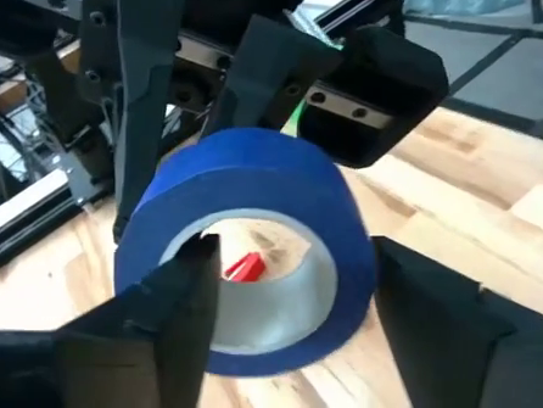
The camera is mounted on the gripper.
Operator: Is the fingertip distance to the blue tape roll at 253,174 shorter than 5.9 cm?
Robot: Yes
